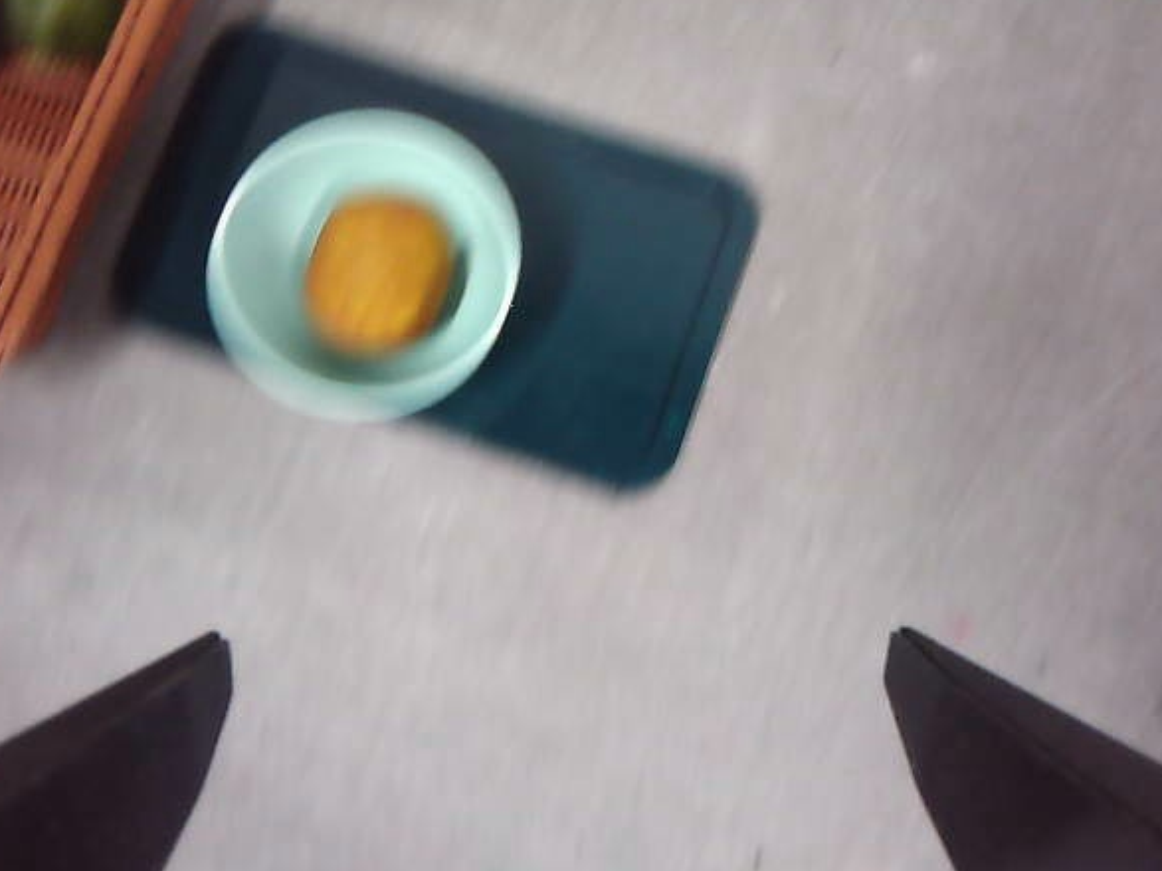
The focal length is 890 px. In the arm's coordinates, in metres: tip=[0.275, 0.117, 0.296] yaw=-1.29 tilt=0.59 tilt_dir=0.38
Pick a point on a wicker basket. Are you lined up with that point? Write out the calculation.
Wicker basket: pixel (16, 145)
Where the gripper would land: (593, 647)
Offset right in the picture ≈ -0.267 m
Offset up in the picture ≈ 0.223 m
Picture right, in the arm's axes = (cos(yaw), sin(yaw)) = (cos(-1.29), sin(-1.29)) = (0.277, -0.961)
Picture up, in the arm's axes = (-sin(yaw), cos(yaw)) = (0.961, 0.277)
Move = offset right · picture right + offset up · picture up = -0.267 · (0.277, -0.961) + 0.223 · (0.961, 0.277) = (0.140, 0.318) m
Goal = tip + move = (0.275, 0.117) + (0.140, 0.318) = (0.415, 0.435) m
Length of the move = √(0.140² + 0.318²) = 0.347 m
Lined up (within 0.02 m)? 0.347 ≥ 0.02, so no
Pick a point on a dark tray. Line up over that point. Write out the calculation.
Dark tray: pixel (588, 383)
Where the gripper would land: (593, 647)
Offset right in the picture ≈ -0.003 m
Offset up in the picture ≈ 0.117 m
Picture right, in the arm's axes = (cos(yaw), sin(yaw)) = (cos(-1.29), sin(-1.29)) = (0.277, -0.961)
Picture up, in the arm's axes = (-sin(yaw), cos(yaw)) = (0.961, 0.277)
Move = offset right · picture right + offset up · picture up = -0.003 · (0.277, -0.961) + 0.117 · (0.961, 0.277) = (0.112, 0.035) m
Goal = tip + move = (0.275, 0.117) + (0.112, 0.035) = (0.387, 0.152) m
Length of the move = √(0.112² + 0.035²) = 0.117 m
Lined up to begin with (within 0.02 m)? 0.117 ≥ 0.02, so no
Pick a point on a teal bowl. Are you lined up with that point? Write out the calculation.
Teal bowl: pixel (341, 155)
Where the gripper would land: (593, 647)
Offset right in the picture ≈ -0.105 m
Offset up in the picture ≈ 0.198 m
Picture right, in the arm's axes = (cos(yaw), sin(yaw)) = (cos(-1.29), sin(-1.29)) = (0.277, -0.961)
Picture up, in the arm's axes = (-sin(yaw), cos(yaw)) = (0.961, 0.277)
Move = offset right · picture right + offset up · picture up = -0.105 · (0.277, -0.961) + 0.198 · (0.961, 0.277) = (0.161, 0.156) m
Goal = tip + move = (0.275, 0.117) + (0.161, 0.156) = (0.436, 0.273) m
Length of the move = √(0.161² + 0.156²) = 0.224 m
Lined up (within 0.02 m)? 0.224 ≥ 0.02, so no
